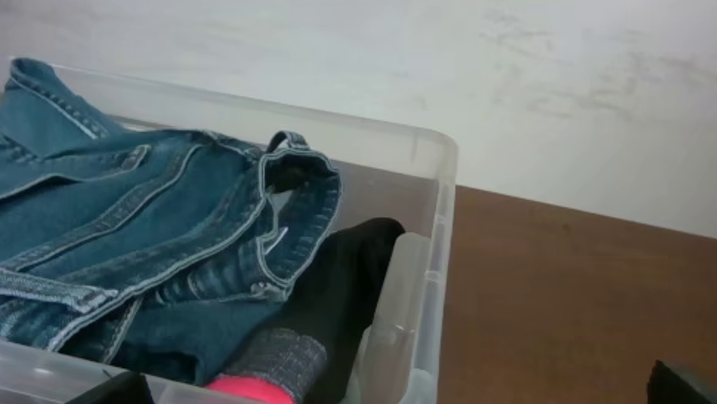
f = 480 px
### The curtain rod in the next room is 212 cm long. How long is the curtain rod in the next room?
The curtain rod in the next room is 212 cm long.

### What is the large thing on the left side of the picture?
It is a blue piece of clothing with pale stitching.

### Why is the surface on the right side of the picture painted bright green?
It isn't green; it's brown.

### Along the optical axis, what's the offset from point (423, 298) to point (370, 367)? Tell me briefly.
0.055 m more distance.

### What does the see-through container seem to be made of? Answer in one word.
Plastic

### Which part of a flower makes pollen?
The anther, on the stamen

